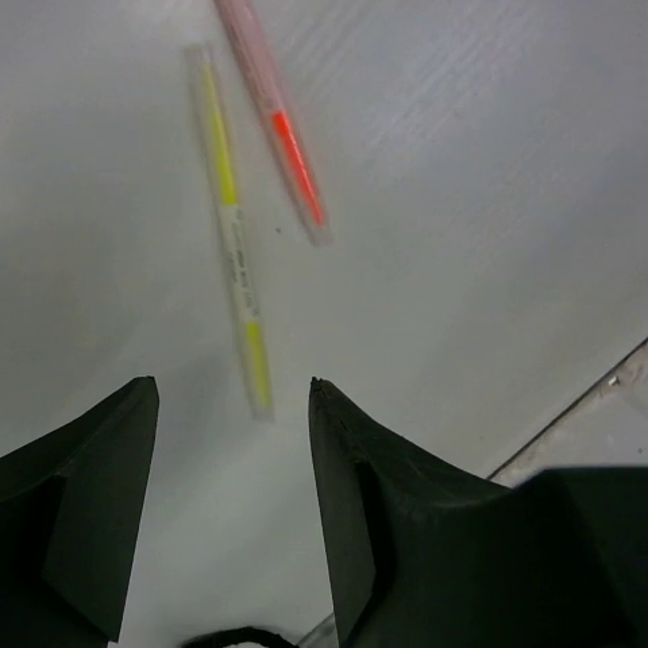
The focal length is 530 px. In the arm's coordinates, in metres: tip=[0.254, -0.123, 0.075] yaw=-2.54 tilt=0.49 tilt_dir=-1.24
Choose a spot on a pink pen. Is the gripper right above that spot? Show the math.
Pink pen: at (303, 172)
Where the gripper would land: (210, 303)
Gap right in the image ≈ 0.036 m
Gap up in the image ≈ 0.051 m
Image right, in the arm's axes = (cos(yaw), sin(yaw)) = (cos(-2.54), sin(-2.54)) = (-0.824, -0.566)
Image up, in the arm's axes = (-sin(yaw), cos(yaw)) = (0.566, -0.824)
Move = gap right * image right + gap up * image up = 0.036 * (-0.824, -0.566) + 0.051 * (0.566, -0.824) = (-0.001, -0.062) m
Goal = tip + move = (0.254, -0.123) + (-0.001, -0.062) = (0.253, -0.185) m
Length of the move = sqrt((-0.001)^2 + (-0.062)^2) = 0.062 m
Lined up (within 0.02 m)? 0.062 >= 0.02, so no
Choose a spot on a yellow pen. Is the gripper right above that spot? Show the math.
Yellow pen: at (200, 60)
Where the gripper would land: (210, 303)
Gap right in the image ≈ 0.000 m
Gap up in the image ≈ 0.088 m
Image right, in the arm's axes = (cos(yaw), sin(yaw)) = (cos(-2.54), sin(-2.54)) = (-0.824, -0.566)
Image up, in the arm's axes = (-sin(yaw), cos(yaw)) = (0.566, -0.824)
Move = gap right * image right + gap up * image up = 0.000 * (-0.824, -0.566) + 0.088 * (0.566, -0.824) = (0.050, -0.073) m
Goal = tip + move = (0.254, -0.123) + (0.050, -0.073) = (0.304, -0.196) m
Length of the move = sqrt(0.050^2 + (-0.073)^2) = 0.088 m
Lined up (within 0.02 m)? 0.088 >= 0.02, so no
